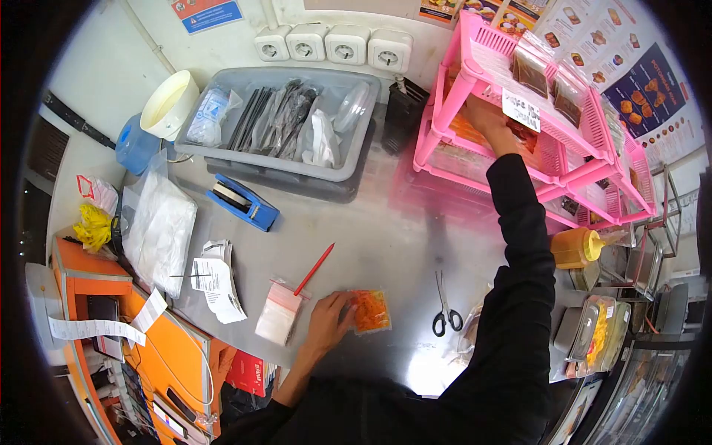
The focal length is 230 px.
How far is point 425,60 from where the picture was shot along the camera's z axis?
1.222 feet

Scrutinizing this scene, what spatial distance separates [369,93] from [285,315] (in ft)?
1.635

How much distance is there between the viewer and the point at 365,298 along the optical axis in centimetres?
44.7

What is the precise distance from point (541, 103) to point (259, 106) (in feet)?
2.063

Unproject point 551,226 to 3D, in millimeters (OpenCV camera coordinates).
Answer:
(574, 9, 548)

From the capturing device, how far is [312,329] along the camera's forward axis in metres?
0.369

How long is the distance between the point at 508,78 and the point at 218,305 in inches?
28.50

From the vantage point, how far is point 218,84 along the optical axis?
0.460 metres

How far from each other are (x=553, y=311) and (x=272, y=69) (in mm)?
1047

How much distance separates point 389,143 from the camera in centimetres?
60.9

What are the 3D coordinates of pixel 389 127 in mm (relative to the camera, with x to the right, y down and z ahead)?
(52, -250, 551)

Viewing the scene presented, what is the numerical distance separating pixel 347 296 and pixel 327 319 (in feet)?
0.199

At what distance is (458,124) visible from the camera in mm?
392

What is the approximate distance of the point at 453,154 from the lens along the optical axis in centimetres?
51.6

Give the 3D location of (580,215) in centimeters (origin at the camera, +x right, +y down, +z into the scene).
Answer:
(68.1, -2.7, 49.5)

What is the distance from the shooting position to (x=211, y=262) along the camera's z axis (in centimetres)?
41.4

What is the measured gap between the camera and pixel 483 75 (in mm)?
189

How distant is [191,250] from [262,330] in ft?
0.913
